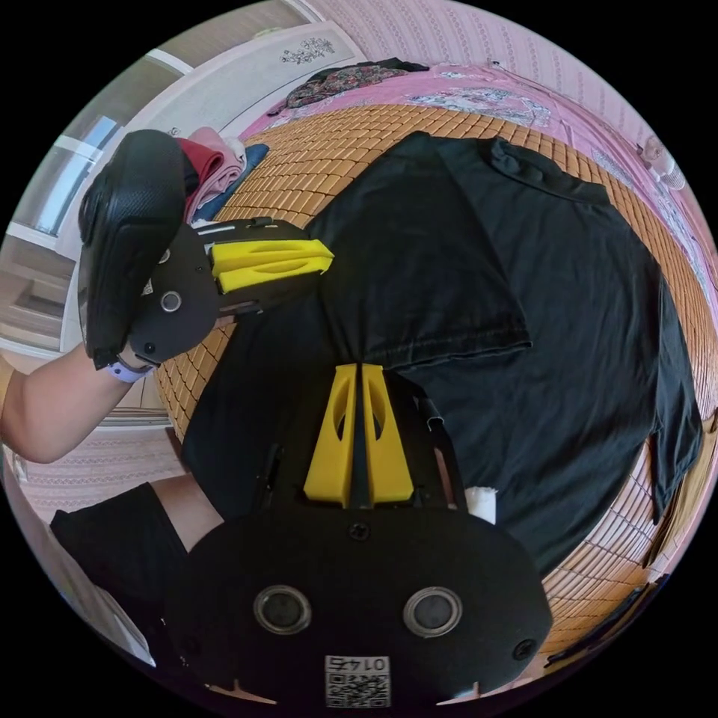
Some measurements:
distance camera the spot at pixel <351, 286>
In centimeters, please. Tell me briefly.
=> It's roughly 18.7 centimetres from the lens.
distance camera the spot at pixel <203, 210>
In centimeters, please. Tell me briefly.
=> It's roughly 30.5 centimetres from the lens.
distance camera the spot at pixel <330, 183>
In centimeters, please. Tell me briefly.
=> It's roughly 22.1 centimetres from the lens.
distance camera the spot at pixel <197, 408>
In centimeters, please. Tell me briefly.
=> It's roughly 24.5 centimetres from the lens.
